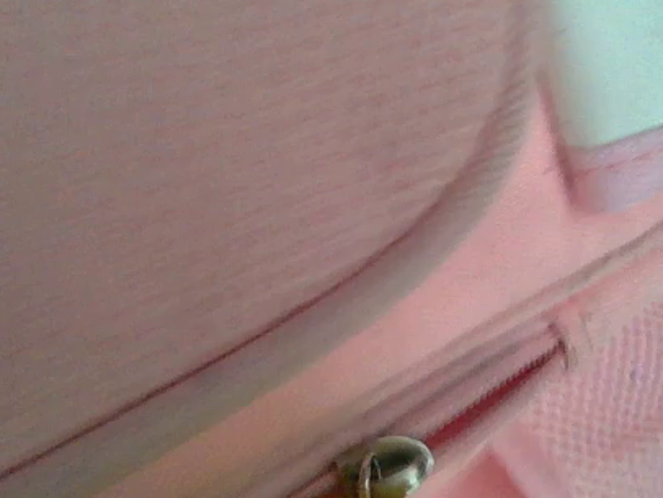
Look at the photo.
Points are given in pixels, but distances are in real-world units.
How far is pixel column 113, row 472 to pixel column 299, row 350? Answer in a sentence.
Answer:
Going straight from pixel column 113, row 472 to pixel column 299, row 350 covers 2.8 centimetres.
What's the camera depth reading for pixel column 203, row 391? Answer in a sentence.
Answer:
In camera coordinates, pixel column 203, row 391 has a depth of 8.3 centimetres.
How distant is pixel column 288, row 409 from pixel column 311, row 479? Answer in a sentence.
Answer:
The straight-line distance between pixel column 311, row 479 and pixel column 288, row 409 is 1.3 centimetres.
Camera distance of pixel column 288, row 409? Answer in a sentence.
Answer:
Seen from the camera, pixel column 288, row 409 lies at a depth of 8.8 centimetres.
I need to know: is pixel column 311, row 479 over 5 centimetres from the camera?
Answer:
yes
